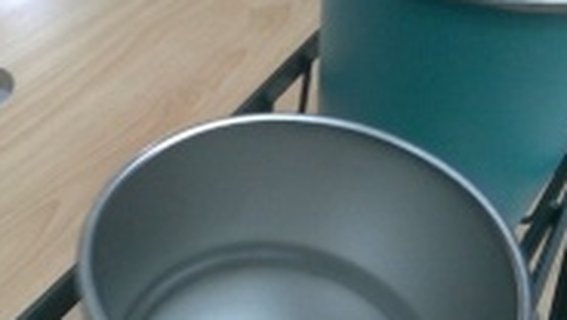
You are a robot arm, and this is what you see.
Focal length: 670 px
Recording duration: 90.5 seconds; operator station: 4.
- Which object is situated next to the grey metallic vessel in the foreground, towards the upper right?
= A teal cylindrical container is next to the grey metallic vessel.
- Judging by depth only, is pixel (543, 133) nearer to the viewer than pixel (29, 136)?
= yes
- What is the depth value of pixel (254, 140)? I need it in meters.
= 0.147
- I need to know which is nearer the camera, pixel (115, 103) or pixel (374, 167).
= pixel (374, 167)
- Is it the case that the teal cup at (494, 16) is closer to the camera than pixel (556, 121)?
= yes
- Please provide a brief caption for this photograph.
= Two cups beside a wooden surface
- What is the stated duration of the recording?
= The stated duration of the recording is 90.5 seconds.
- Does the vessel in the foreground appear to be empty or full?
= The vessel in the foreground appears to be empty.
